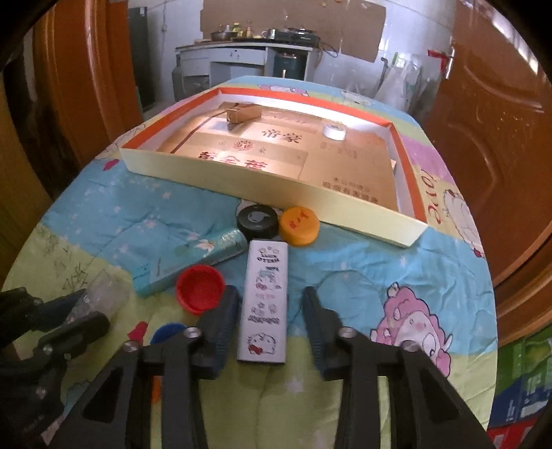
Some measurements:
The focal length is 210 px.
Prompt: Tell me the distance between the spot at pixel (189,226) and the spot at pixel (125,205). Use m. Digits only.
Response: 0.078

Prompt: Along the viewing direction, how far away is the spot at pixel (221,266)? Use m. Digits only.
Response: 0.137

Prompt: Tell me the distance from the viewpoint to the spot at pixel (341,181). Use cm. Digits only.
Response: 19.7

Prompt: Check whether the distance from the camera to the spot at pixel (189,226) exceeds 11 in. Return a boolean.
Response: False

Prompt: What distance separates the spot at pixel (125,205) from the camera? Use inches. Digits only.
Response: 6.5

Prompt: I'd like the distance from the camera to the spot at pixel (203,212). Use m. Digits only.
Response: 0.165

